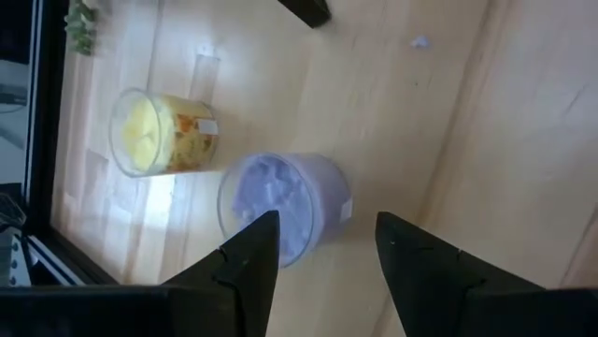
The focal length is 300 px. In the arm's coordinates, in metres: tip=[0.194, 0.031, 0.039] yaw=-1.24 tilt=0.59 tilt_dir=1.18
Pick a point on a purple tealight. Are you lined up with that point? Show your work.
Purple tealight: pixel (279, 202)
Spot straight below the gripper: (365, 211)
Error right in the picture: about -0.028 m
Error up in the picture: about 0.007 m
Picture right, in the arm's axes = (cos(yaw), sin(yaw)) = (cos(-1.24), sin(-1.24)) = (0.325, -0.946)
Picture up, in the arm's axes = (-sin(yaw), cos(yaw)) = (0.946, 0.325)
Move = error right * picture right + error up * picture up = -0.028 * (0.325, -0.946) + 0.007 * (0.946, 0.325) = (-0.002, 0.029) m
Goal = tip + move = (0.194, 0.031) + (-0.002, 0.029) = (0.192, 0.060) m
Length of the move = sqrt((-0.002)^2 + 0.029^2) = 0.029 m
Lined up (within 0.02 m)? 0.029 >= 0.02, so no
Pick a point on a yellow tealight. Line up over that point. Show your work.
Yellow tealight: pixel (164, 131)
Spot straight below the gripper: (365, 211)
Error right in the picture: about -0.100 m
Error up in the picture: about 0.043 m
Picture right, in the arm's axes = (cos(yaw), sin(yaw)) = (cos(-1.24), sin(-1.24)) = (0.325, -0.946)
Picture up, in the arm's axes = (-sin(yaw), cos(yaw)) = (0.946, 0.325)
Move = error right * picture right + error up * picture up = -0.100 * (0.325, -0.946) + 0.043 * (0.946, 0.325) = (0.008, 0.109) m
Goal = tip + move = (0.194, 0.031) + (0.008, 0.109) = (0.202, 0.140) m
Length of the move = sqrt(0.008^2 + 0.109^2) = 0.109 m
Lined up already (within 0.02 m)? 0.109 >= 0.02, so no
